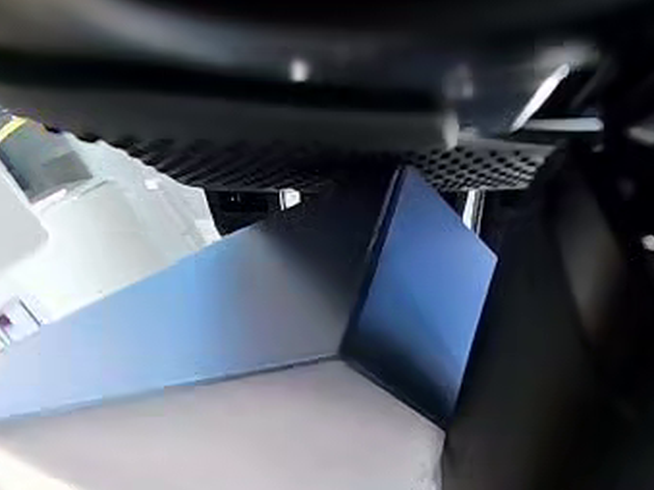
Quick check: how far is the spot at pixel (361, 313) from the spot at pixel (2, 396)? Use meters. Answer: 0.108 m
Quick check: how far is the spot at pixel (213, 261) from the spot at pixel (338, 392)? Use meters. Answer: 0.050 m
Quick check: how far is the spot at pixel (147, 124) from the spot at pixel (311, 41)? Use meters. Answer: 0.027 m
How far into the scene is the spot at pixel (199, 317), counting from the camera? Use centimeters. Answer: 10.2 cm
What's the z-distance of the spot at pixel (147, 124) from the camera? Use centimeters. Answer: 7.2 cm
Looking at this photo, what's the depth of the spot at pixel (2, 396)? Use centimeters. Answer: 14.0 cm
